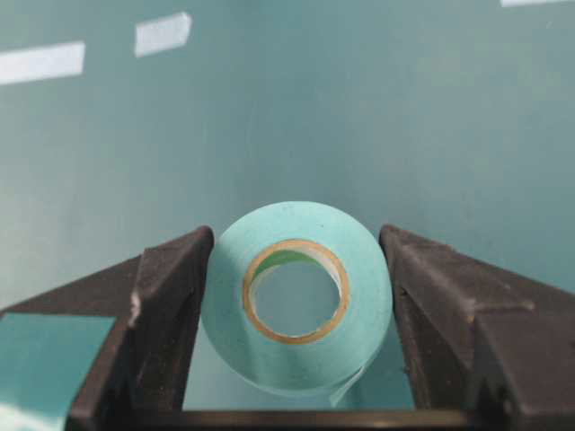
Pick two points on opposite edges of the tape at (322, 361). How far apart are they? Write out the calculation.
Physical size ≈ 5.3 cm
Opposite edges: (283, 395), (313, 203)
Size in the image = √((313 - 283)² + (395 - 203)²) = 194 px
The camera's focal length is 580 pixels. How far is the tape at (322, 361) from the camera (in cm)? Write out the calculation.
Distance = focal length × physical size / size in the image = 580 × 5.3 / 194 = 15.8 cm
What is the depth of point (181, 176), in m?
0.24
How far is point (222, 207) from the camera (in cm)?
23.5
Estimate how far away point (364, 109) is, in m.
0.24
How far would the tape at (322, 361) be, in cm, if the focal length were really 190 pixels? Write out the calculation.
Distance = focal length × physical size / size in the image = 190 × 5.3 / 194 = 5.2 cm
